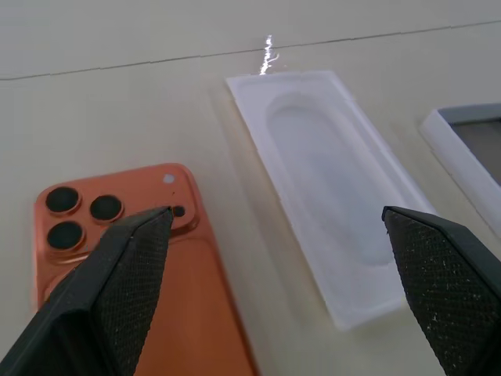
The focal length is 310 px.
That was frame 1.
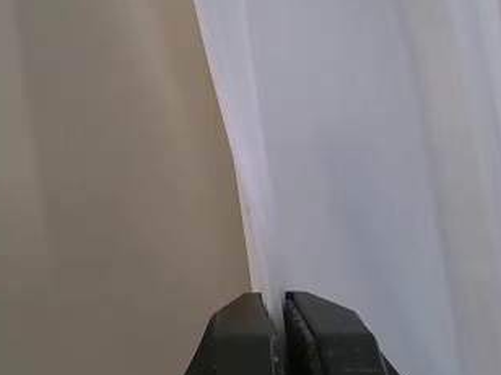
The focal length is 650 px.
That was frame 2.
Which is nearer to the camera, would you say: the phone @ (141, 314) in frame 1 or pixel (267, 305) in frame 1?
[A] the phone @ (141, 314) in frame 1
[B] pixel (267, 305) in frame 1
A
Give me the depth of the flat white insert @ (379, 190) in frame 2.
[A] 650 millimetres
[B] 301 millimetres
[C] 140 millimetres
C
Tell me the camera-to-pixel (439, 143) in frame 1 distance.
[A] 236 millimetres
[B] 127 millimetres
A
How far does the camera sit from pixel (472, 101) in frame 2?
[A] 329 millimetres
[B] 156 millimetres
B
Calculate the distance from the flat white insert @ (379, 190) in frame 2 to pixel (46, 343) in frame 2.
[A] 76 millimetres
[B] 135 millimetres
A
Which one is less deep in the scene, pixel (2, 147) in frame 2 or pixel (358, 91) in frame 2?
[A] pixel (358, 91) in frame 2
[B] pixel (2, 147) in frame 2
B
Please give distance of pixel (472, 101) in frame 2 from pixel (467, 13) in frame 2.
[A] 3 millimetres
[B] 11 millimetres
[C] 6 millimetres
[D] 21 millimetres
D
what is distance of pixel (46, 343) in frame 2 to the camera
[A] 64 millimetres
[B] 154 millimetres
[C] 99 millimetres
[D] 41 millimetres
C
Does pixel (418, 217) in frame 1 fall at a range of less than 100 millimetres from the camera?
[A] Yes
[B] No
A
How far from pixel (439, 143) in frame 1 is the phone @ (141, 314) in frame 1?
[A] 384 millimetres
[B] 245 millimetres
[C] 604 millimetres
B
